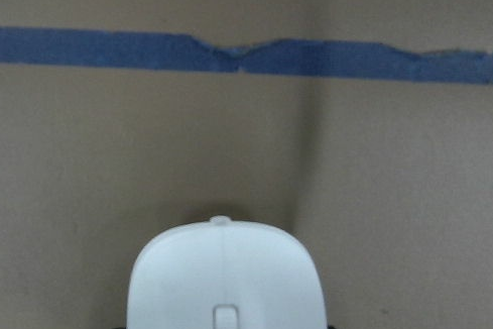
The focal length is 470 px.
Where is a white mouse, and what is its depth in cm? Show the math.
Location: (227, 318)
Edges: (127, 319), (326, 319)
Span in pixels = 326 - 127 = 199 px
Physical span: about 5.8 cm
Depth = focal length * physical span / span in pixels = 470 * 5.8 / 199 = 13.7 cm
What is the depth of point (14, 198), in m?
0.14
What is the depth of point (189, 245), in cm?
13.3
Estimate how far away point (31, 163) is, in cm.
14.1
